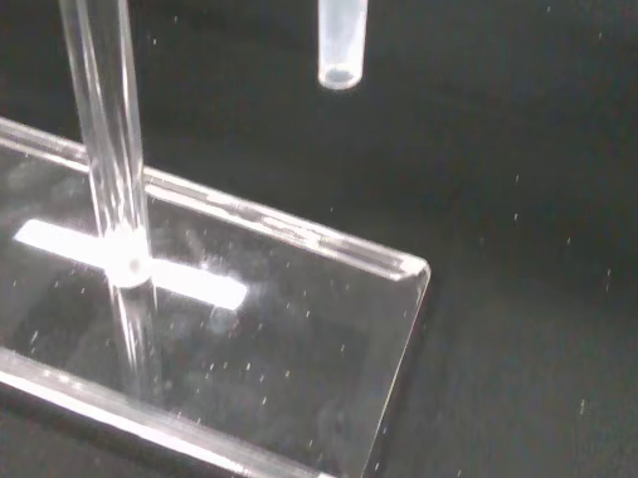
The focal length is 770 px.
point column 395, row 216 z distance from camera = 31 cm
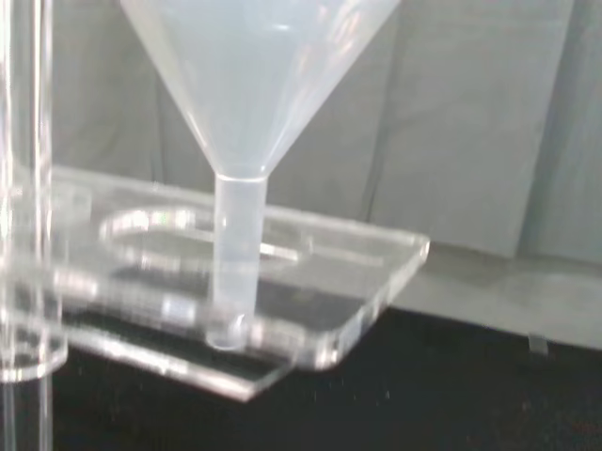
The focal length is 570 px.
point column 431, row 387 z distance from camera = 47 cm
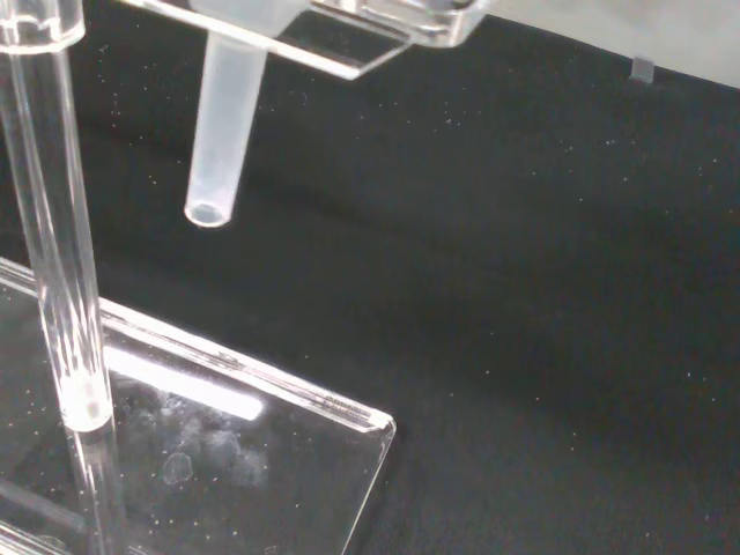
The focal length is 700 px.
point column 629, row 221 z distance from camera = 41 cm
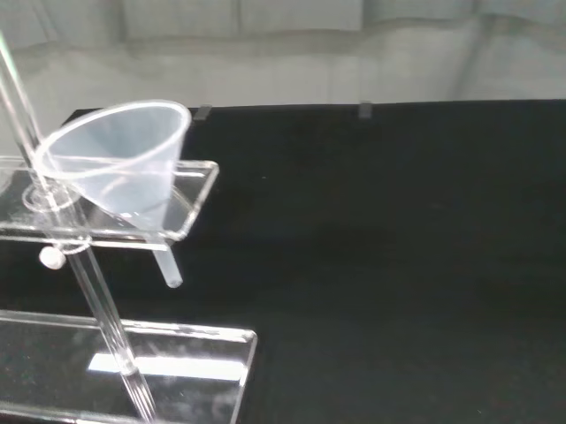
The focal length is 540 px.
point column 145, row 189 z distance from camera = 31 cm
